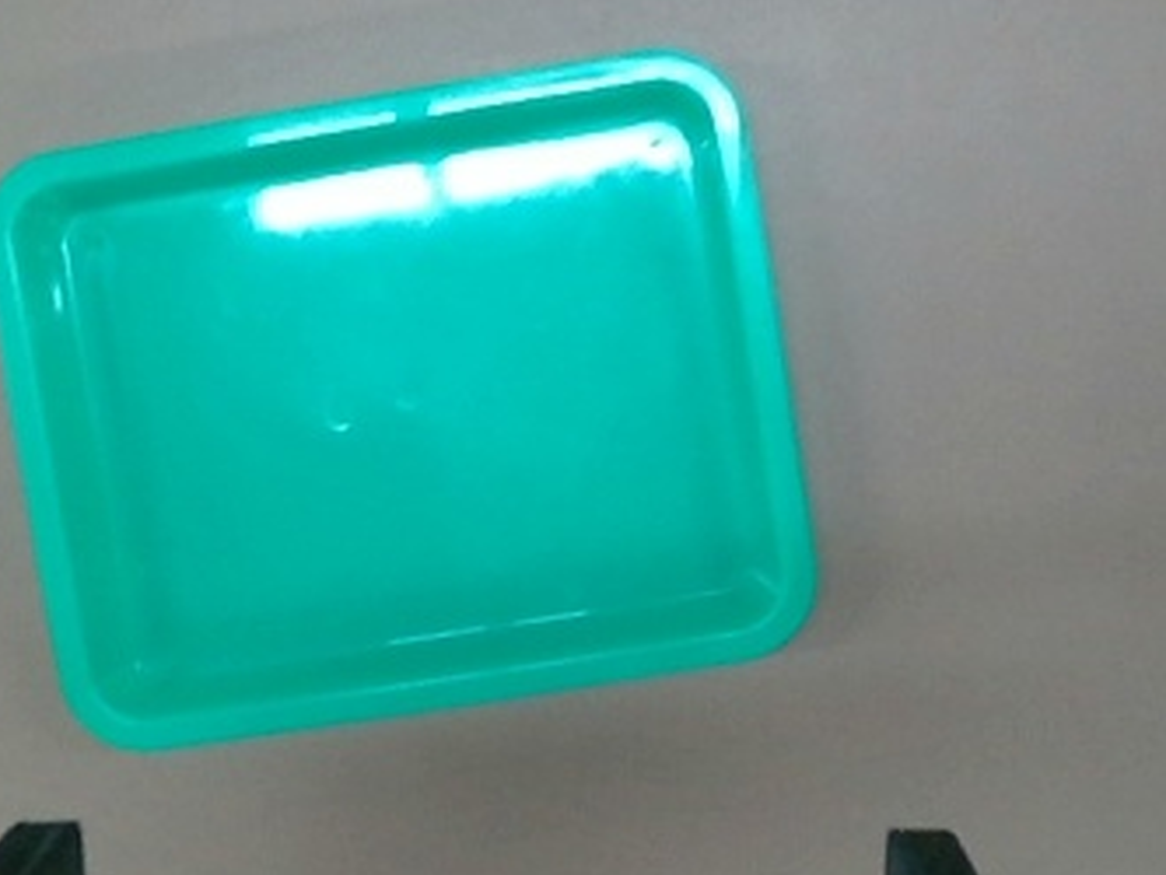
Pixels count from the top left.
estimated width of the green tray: 33.1 cm
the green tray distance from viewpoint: 61.0 cm
